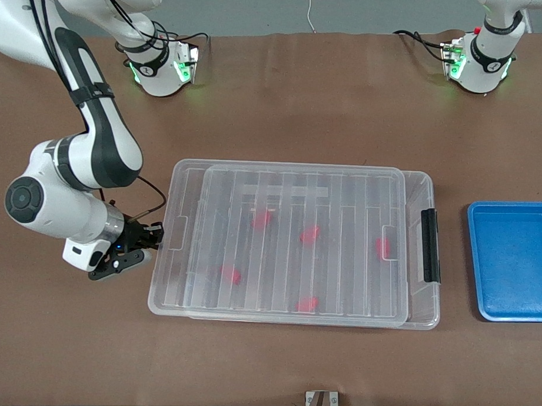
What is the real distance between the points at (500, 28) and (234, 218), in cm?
89.2
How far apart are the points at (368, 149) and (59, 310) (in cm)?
101.6
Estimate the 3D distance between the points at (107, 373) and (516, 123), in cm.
142.1
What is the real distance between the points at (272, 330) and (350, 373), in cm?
23.3
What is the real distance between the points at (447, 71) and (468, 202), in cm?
48.5
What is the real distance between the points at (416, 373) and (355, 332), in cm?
18.6
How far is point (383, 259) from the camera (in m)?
0.906
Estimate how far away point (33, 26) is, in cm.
57.4
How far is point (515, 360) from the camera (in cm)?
99.4
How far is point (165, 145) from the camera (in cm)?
124.3
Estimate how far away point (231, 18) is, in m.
2.522
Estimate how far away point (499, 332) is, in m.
1.016
